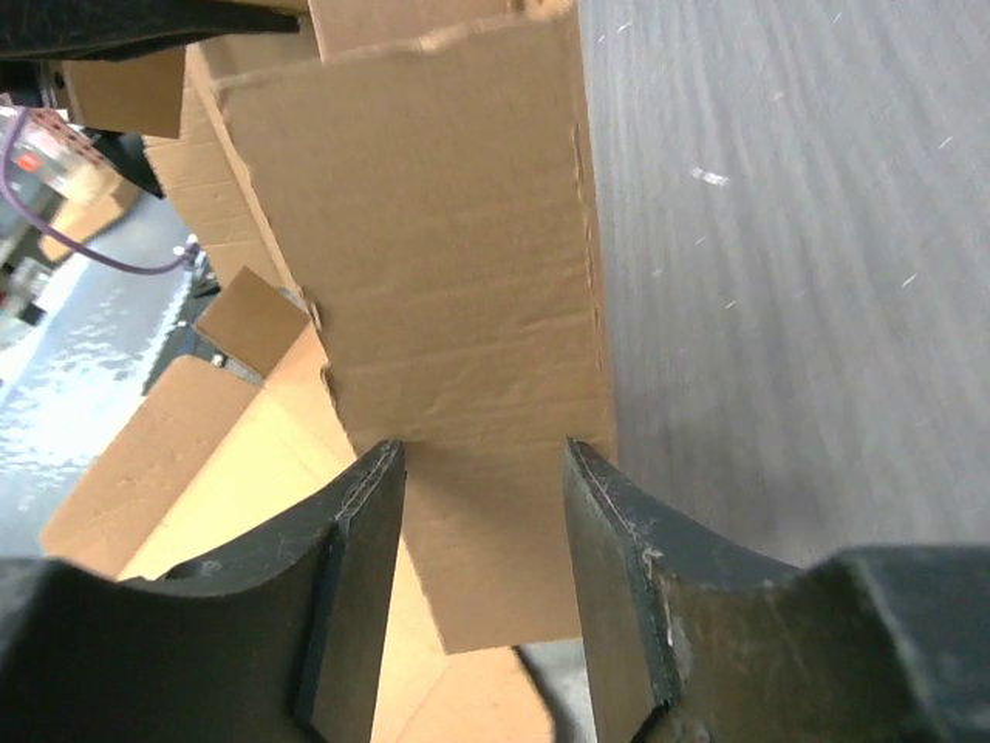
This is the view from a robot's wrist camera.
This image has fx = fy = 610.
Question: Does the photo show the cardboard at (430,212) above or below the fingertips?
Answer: Above.

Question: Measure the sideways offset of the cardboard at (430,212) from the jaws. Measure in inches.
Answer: Left by 0.3 inches.

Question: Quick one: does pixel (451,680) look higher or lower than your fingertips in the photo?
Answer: Lower.

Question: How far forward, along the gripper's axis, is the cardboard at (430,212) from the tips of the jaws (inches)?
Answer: 0.7 inches.

